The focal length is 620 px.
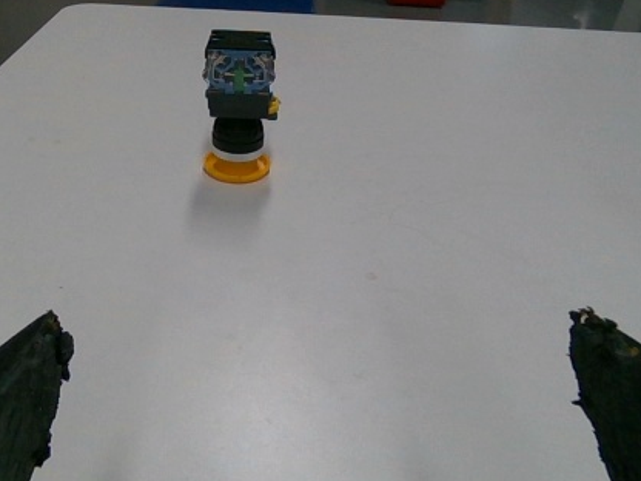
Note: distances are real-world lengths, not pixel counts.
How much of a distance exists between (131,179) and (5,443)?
0.937 ft

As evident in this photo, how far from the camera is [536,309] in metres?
0.29

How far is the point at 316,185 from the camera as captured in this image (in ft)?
1.19

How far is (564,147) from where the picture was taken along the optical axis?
44.5cm

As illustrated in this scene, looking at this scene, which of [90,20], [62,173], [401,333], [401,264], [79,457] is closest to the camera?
[79,457]

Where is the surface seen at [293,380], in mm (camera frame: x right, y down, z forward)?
(-11, 53, 237)

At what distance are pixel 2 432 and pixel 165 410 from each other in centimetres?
14.6

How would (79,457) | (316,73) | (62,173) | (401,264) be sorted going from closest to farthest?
(79,457), (401,264), (62,173), (316,73)

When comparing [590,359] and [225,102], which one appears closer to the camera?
[590,359]

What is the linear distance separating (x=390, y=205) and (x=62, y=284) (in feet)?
0.59

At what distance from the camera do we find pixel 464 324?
27.5 centimetres

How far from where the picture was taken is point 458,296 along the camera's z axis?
29.1 cm

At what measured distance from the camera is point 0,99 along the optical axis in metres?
0.43

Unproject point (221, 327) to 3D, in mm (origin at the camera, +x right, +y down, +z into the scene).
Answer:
(-42, 36, 256)

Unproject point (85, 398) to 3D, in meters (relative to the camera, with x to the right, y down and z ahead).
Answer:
(-0.085, 0.057, 0.217)

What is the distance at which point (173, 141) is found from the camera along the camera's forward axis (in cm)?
39.3

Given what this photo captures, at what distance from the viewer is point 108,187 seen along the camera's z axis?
0.34 metres

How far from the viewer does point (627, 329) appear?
286mm

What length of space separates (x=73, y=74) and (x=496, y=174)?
0.34 m

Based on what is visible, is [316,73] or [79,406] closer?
[79,406]

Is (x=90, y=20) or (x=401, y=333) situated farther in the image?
(x=90, y=20)

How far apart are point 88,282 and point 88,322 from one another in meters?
0.03

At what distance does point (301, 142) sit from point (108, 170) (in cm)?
12.6
